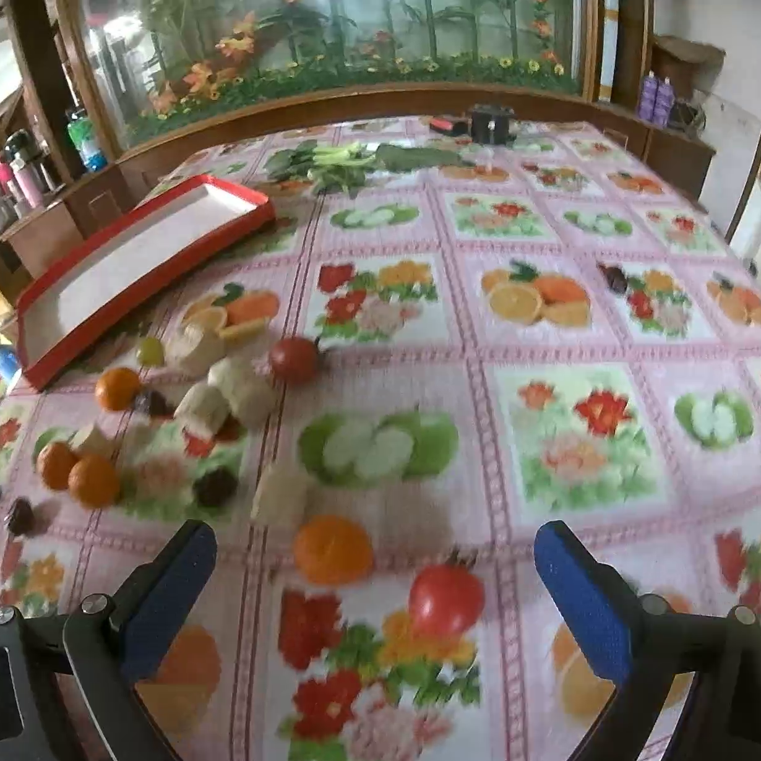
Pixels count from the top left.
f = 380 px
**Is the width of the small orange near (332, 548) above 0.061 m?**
Nope

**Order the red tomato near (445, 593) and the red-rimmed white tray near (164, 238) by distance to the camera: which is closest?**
The red tomato

